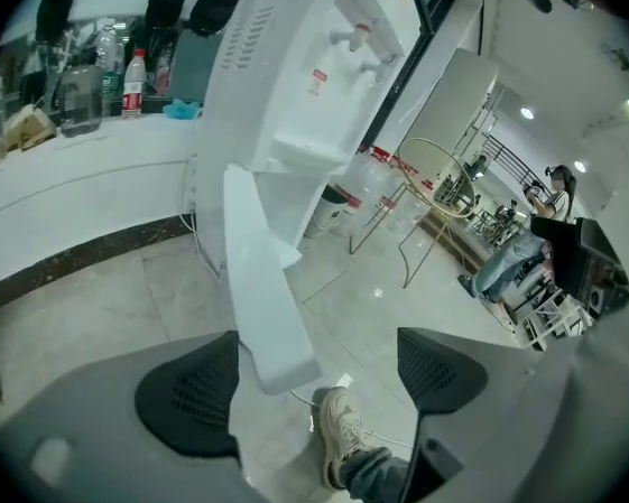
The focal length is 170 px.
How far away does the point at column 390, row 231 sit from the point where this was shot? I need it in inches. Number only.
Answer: 56.8
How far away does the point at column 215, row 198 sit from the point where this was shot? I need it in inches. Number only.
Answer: 13.6
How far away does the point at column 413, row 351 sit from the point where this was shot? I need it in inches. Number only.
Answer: 2.6
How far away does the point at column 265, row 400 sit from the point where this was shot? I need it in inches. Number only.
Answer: 13.2
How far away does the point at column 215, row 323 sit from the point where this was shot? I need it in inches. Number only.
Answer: 16.5
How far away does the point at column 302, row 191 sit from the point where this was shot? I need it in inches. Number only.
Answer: 20.5
